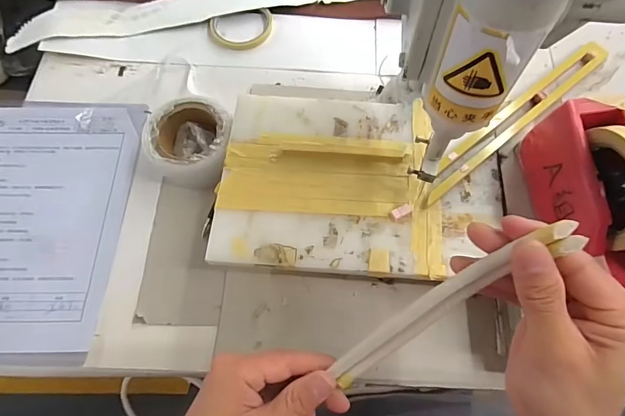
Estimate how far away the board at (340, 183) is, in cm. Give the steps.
Endpoints: (215, 207), (441, 207)
True size ~ 24.4 cm
Size in the image = 441 - 215 = 226 px
Focal length ~ 410 px
Distance = focal length * true size / size in the image = 410 * 24.4 / 226 = 44.3 cm
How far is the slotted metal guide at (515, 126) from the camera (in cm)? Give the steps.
Endpoints: (420, 198), (607, 50)
True size ~ 27.0 cm
Size in the image = sqrt((607 - 420)**2 + (198 - 50)**2) = 238 px
Distance = focal length * true size / size in the image = 410 * 27.0 / 238 = 46.5 cm
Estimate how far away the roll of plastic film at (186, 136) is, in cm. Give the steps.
Endpoints: (188, 96), (188, 187)
True size ~ 11.0 cm
Size in the image = 187 - 96 = 91 px
Distance = focal length * true size / size in the image = 410 * 11.0 / 91 = 49.6 cm
